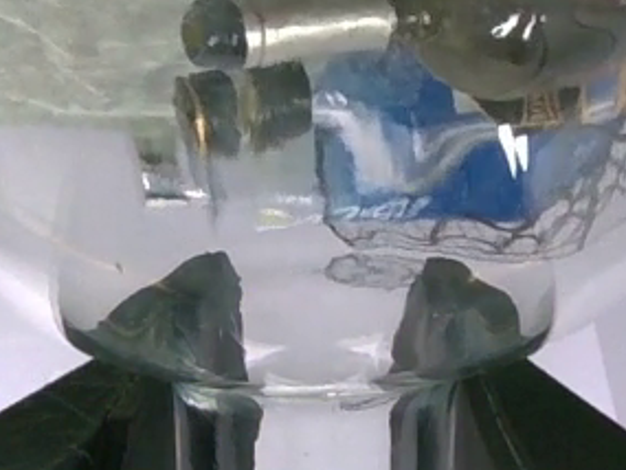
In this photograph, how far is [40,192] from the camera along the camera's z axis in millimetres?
83

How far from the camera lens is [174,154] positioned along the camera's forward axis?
3.02 inches

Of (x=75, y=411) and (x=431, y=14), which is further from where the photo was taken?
(x=75, y=411)

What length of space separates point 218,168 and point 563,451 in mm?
36

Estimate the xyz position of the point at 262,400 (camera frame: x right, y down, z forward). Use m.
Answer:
(-0.005, 0.016, 0.092)

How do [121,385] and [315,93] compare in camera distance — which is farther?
[121,385]

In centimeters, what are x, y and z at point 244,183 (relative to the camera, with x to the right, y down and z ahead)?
(-0.5, -0.4, 7.7)

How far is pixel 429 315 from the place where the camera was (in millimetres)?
83

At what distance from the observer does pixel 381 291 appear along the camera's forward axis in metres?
0.081

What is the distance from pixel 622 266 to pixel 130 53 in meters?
0.047

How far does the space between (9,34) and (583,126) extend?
1.84 inches

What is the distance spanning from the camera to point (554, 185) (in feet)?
0.254

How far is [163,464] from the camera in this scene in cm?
9.2

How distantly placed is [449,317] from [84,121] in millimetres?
35

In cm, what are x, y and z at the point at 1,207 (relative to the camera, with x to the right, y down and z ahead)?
(-2.7, -0.3, 8.5)

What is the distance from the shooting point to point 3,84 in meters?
0.079

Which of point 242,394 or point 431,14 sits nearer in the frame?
point 431,14

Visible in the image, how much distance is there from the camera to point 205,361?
0.087m

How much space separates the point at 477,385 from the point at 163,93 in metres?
0.042

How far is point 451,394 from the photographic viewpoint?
0.313 feet
